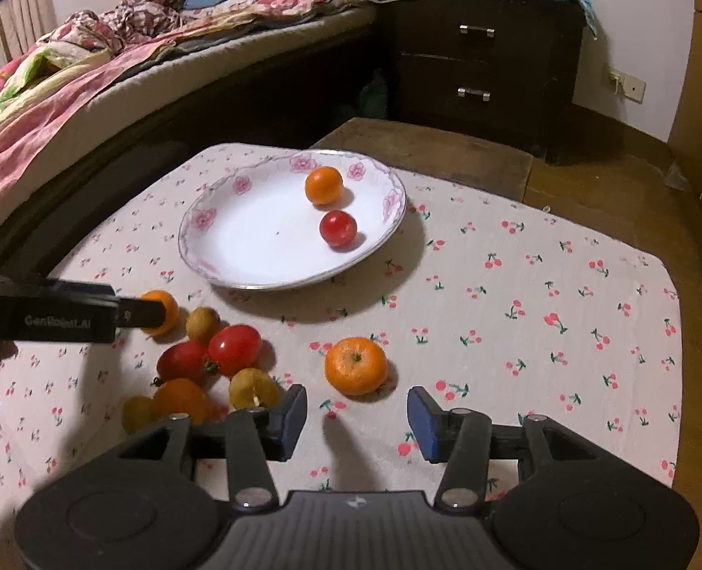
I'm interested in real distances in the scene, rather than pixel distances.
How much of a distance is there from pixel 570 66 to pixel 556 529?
100.9cm

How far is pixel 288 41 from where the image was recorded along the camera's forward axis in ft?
1.836

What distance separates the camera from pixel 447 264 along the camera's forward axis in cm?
25.4

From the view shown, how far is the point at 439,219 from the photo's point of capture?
0.944 feet

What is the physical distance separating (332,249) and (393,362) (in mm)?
103

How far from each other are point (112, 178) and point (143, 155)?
5.7cm

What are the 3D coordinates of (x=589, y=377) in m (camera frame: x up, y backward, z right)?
(-0.055, -0.176, 0.149)

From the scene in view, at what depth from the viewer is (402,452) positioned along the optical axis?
16.5 centimetres

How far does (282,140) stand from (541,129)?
0.705m

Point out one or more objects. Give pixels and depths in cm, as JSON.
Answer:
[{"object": "plate", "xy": [240, 249], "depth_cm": 27.8}, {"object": "mandarin", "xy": [355, 365], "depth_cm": 18.1}]

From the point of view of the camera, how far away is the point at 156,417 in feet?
0.539

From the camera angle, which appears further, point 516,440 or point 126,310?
point 126,310

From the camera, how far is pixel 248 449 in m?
0.071

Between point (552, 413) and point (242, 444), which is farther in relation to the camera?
point (552, 413)

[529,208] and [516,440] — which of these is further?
[529,208]

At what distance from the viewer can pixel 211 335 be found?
0.700 feet

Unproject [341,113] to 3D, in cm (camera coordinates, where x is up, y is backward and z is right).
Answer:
(44.3, -82.8, -2.6)

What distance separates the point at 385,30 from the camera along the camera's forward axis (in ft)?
2.692
